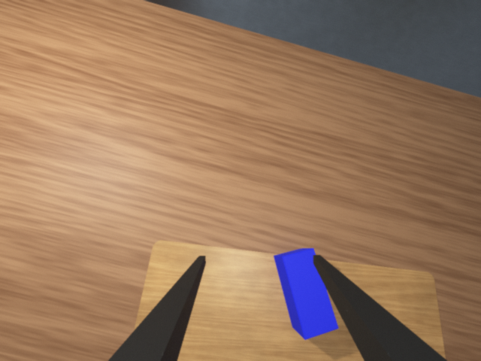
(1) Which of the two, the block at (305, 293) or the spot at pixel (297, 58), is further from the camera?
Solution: the spot at pixel (297, 58)
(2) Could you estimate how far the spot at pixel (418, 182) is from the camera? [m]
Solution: about 0.414m
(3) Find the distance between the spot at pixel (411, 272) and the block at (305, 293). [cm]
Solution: about 20.5cm
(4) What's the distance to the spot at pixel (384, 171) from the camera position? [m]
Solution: about 0.413m
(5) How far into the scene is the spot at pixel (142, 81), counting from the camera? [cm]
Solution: about 41.4cm
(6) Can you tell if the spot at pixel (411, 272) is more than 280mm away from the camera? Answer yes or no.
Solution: yes
